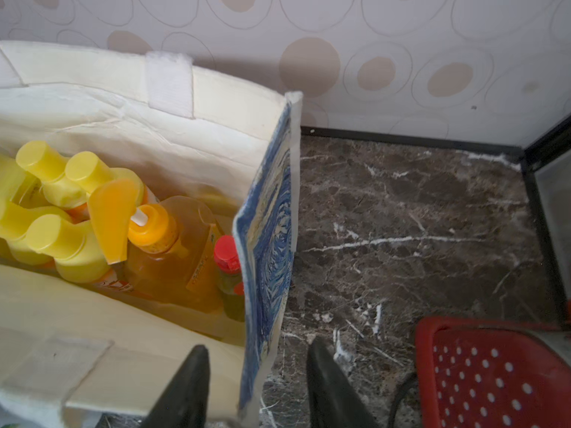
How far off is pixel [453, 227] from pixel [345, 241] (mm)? Estimated: 171 mm.
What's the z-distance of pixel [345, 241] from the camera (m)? 0.420 m from the camera.
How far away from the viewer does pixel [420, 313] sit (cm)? I'd estimate 38.0 cm.
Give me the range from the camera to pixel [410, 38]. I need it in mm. Looks like 381 mm.
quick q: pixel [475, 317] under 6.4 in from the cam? Nope.
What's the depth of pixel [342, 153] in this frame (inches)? It's 19.3 in away.
